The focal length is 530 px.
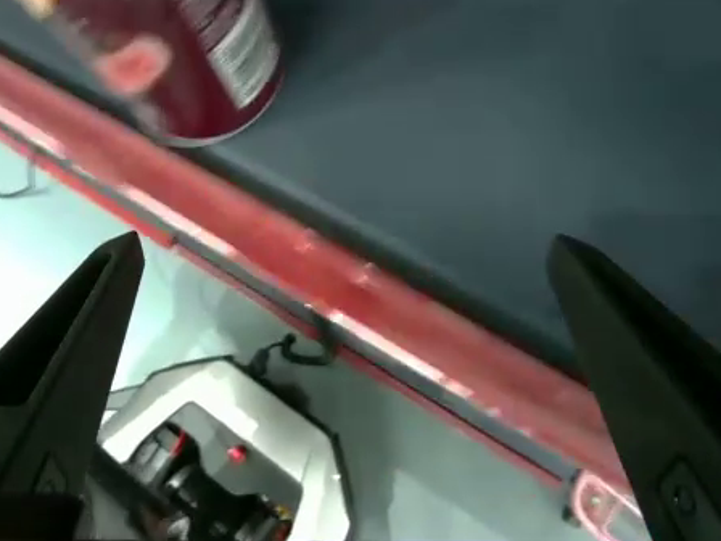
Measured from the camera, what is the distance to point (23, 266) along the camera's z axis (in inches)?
45.13

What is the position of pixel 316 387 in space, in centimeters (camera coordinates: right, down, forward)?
(-9.4, 24.1, 108.9)

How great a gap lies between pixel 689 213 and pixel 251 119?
0.15 meters

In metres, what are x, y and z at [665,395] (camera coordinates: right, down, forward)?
(0.047, 0.019, 0.088)

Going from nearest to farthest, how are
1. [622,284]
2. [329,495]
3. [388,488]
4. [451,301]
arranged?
[622,284] → [451,301] → [329,495] → [388,488]

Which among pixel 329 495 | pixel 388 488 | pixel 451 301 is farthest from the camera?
pixel 388 488

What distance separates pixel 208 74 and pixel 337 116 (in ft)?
0.17

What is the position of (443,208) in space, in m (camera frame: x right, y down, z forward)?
(0.028, -0.021, 0.187)

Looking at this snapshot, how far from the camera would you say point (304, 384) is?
1092mm

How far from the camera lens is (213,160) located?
201 mm

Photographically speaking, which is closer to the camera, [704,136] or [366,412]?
[704,136]

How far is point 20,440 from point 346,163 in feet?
0.48

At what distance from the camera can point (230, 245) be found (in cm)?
20.5

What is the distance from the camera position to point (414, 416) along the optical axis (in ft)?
3.49

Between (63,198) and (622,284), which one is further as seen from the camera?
(63,198)

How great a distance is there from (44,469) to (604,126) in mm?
190

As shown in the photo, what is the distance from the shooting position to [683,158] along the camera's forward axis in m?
0.18

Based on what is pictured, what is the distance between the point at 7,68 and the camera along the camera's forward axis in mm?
224

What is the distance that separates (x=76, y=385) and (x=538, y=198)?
15.3 cm

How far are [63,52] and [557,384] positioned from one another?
239 mm

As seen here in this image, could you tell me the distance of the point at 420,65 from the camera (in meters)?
0.20

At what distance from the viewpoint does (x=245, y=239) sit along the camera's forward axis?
0.660 ft

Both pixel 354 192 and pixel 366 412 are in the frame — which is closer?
pixel 354 192
